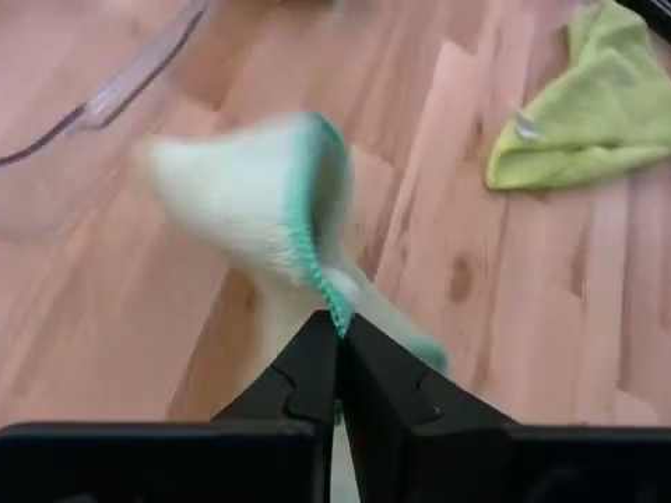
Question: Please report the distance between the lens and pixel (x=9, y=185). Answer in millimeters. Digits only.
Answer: 214

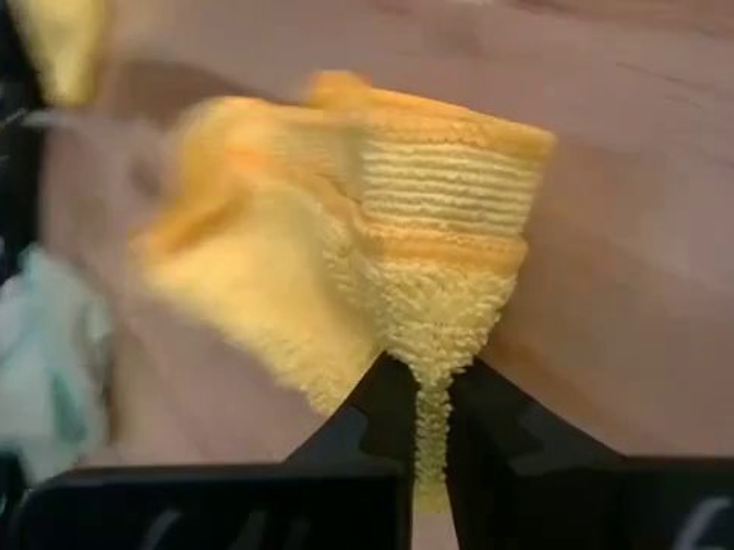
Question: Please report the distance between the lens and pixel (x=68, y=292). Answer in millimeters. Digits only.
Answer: 364

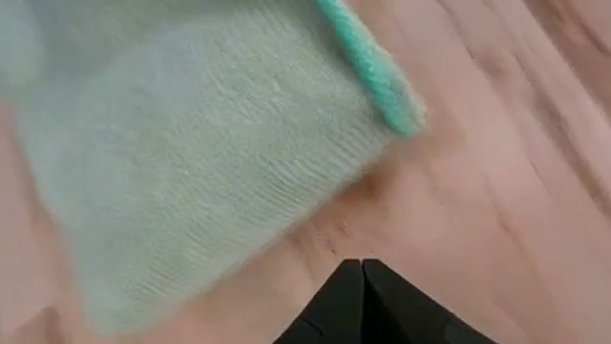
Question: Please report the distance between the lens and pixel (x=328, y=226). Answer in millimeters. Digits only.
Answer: 145

